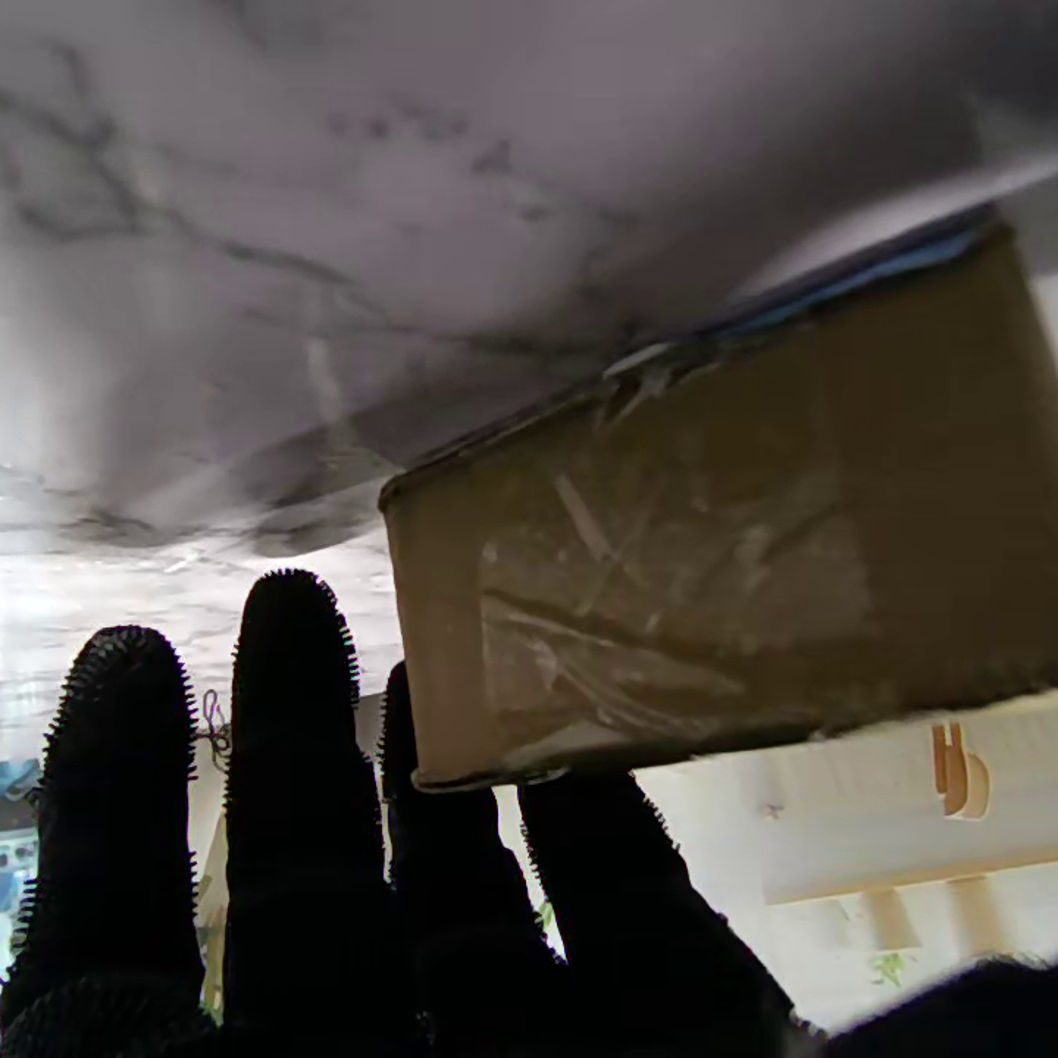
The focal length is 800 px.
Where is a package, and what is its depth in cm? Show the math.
Position in the image: (757, 553)
Opposite edges: (701, 333), (781, 742)
Size in pixels = √((781 - 701)² + (742 - 333)²) = 417 px
True size ≈ 4.0 cm
Distance from the camera = focal length · true size / size in pixels = 800 · 4.0 / 417 = 7.7 cm
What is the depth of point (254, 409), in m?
0.091
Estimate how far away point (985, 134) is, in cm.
6.3
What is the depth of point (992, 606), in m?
0.064
